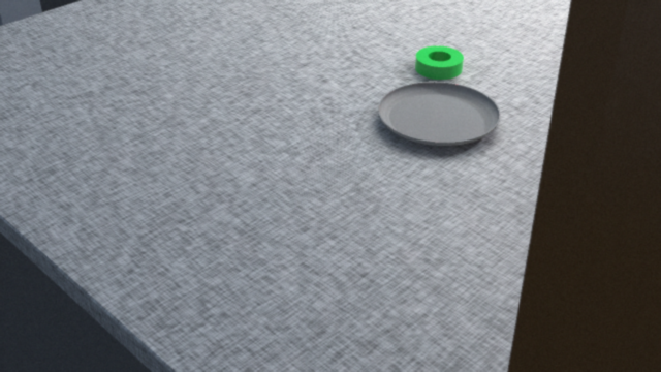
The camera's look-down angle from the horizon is 35°.
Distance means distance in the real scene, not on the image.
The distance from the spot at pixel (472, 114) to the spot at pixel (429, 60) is 12.7cm.
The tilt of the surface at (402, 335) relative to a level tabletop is 0°.
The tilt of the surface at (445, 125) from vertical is 90°.
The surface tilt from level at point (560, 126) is 90°.
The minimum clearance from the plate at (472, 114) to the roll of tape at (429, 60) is 3.4cm.
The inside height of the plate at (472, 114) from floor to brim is 1.2cm.
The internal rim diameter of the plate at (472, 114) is 14.7cm.
